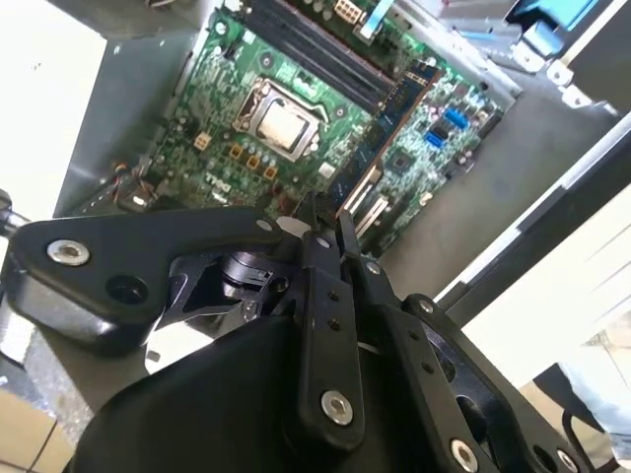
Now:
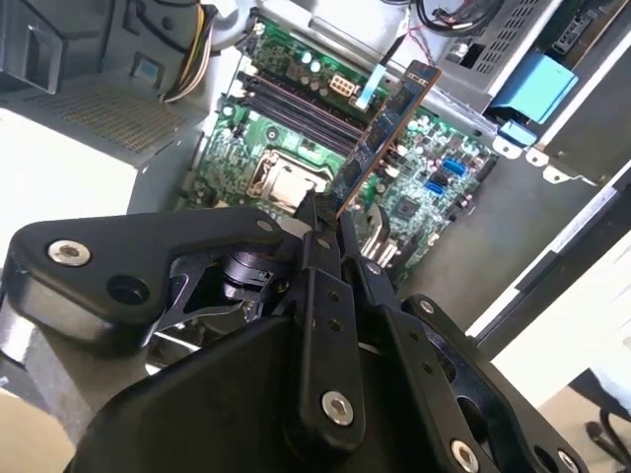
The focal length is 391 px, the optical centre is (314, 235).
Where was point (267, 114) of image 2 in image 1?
[264, 37]
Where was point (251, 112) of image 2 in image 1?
[246, 32]
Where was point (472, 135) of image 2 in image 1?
[479, 87]
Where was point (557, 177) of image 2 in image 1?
[578, 101]
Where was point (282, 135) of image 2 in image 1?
[277, 63]
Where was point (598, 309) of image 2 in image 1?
[583, 296]
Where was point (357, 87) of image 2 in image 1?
[363, 14]
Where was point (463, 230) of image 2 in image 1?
[458, 188]
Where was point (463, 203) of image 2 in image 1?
[462, 160]
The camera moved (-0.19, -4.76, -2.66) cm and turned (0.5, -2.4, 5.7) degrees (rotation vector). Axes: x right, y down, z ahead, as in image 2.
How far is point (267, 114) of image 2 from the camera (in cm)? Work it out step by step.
Match in image 1: (264, 37)
Lens distortion: small
Without the rotation = (264, 37) rotated by (-0.5, 2.4, -5.7) degrees = (262, 47)
Shift in y = 47 - 114 = -67 px
Pixels from centre = 47 - 235 = -188 px
Depth = (focal length × move down - pixels from centre × move ahead) / shift = (391 × (-4.76) - (-188) × (-2.66)) / (-67) = (-1861.16 - 500.08) / (-67) = -2361.24 / (-67) = 35.2 cm
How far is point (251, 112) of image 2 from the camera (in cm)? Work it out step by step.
Match in image 1: (246, 32)
Lens distortion: small
Without the rotation = (246, 32) rotated by (-0.5, 2.4, -5.7) degrees = (244, 45)
Shift in y = 45 - 112 = -67 px
Pixels from centre = 45 - 235 = -190 px
Depth = (focal length × move down - pixels from centre × move ahead) / shift = (391 × (-4.76) - (-190) × (-2.66)) / (-67) = (-1861.16 - 505.4) / (-67) = -2366.56 / (-67) = 35.3 cm
